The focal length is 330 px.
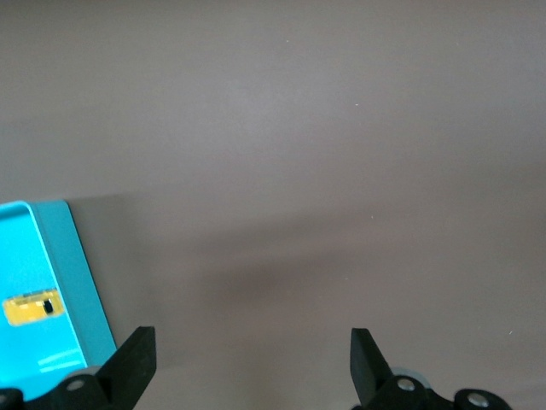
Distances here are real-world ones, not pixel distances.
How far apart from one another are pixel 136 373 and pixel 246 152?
0.46 metres

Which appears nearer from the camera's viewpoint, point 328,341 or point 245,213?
point 245,213

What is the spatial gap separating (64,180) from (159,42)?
0.28m

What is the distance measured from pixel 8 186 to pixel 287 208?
1.558 feet

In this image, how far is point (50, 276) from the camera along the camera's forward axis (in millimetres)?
581

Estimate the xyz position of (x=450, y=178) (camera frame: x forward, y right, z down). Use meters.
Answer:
(0.578, 0.307, -0.052)

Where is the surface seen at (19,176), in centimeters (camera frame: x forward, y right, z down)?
(55.1, -43.1, -5.4)

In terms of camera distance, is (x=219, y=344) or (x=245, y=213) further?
(x=219, y=344)

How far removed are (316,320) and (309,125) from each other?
354 millimetres

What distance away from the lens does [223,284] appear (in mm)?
596

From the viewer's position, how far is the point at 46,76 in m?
0.53

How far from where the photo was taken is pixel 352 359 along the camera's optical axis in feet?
0.48

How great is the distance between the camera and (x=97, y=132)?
543 millimetres

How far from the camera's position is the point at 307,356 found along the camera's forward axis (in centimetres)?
62.7

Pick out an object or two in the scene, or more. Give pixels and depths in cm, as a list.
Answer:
- tray (81, 282): 54.5 cm
- yellow block (32, 307): 55.3 cm

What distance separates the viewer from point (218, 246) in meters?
0.58

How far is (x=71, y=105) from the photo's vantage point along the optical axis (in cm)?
53.5

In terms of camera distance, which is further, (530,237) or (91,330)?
(530,237)
